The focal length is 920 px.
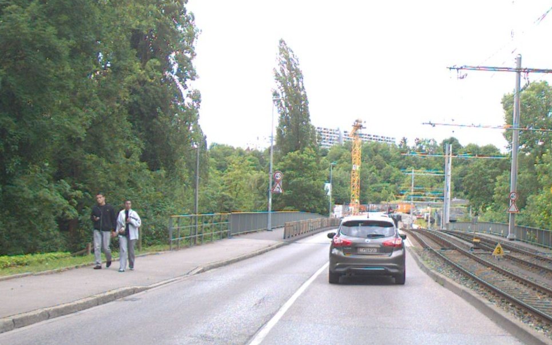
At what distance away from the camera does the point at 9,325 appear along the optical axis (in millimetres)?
12442

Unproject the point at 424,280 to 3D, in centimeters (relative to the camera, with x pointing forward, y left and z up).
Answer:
(2217, -360, -249)

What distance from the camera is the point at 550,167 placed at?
174 feet

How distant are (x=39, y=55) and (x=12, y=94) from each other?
86.1 inches

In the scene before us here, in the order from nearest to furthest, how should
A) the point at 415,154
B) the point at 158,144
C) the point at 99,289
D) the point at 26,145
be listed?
1. the point at 99,289
2. the point at 26,145
3. the point at 158,144
4. the point at 415,154

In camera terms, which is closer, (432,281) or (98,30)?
(432,281)

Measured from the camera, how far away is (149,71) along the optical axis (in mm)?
37133

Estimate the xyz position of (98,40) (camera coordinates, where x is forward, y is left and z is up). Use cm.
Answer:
(2951, 541, 386)

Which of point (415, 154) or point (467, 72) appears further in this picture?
point (415, 154)

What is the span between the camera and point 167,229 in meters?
39.4

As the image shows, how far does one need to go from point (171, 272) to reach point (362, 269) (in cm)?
570

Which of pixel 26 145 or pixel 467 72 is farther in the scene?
pixel 467 72

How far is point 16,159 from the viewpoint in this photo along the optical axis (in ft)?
91.2

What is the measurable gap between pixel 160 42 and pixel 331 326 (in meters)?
33.4

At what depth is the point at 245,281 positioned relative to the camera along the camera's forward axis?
2136 centimetres

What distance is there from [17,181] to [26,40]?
394 centimetres

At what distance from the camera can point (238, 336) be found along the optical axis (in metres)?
12.2

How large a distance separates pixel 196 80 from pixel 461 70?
13296 mm

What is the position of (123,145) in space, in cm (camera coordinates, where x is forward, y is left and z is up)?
(3770, 600, 101)

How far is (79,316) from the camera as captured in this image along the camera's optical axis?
14102 mm

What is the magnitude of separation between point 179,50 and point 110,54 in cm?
932

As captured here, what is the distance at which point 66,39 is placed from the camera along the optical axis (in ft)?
87.7

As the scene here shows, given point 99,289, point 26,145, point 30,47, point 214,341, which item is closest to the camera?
point 214,341
